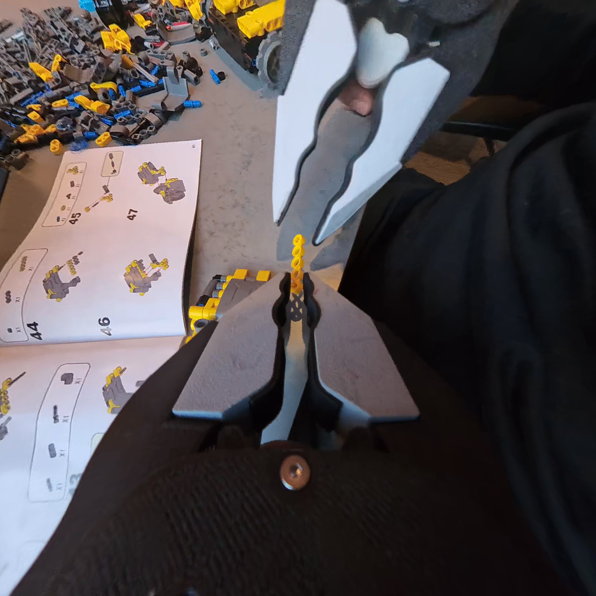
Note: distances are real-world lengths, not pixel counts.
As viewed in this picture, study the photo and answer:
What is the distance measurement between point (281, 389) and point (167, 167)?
0.228 metres

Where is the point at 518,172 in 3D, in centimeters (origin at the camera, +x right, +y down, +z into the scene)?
(12.2, -6.9, 13.8)

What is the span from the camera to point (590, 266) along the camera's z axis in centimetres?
9.6

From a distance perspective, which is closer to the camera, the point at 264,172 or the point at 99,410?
the point at 99,410

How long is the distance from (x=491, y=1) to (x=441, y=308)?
13.2 centimetres

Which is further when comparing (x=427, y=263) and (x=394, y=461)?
(x=427, y=263)

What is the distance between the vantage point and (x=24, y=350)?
160 mm

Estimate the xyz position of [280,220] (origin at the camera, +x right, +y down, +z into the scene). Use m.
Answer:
(-0.011, -0.049, 0.157)

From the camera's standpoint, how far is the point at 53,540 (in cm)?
4.5

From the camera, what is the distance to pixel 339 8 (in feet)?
0.362

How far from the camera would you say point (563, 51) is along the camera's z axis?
0.206 metres

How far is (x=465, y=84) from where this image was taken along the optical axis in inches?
4.63

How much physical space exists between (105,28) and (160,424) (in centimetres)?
45.3

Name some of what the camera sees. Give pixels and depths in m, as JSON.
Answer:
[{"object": "open instruction booklet", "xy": [106, 245], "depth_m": 0.184}, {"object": "larger yellow build", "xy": [245, 29], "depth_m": 0.224}]

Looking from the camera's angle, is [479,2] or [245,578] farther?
[479,2]

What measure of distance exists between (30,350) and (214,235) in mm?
138

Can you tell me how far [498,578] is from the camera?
3.8 cm

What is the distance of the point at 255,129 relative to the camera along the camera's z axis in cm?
23.2
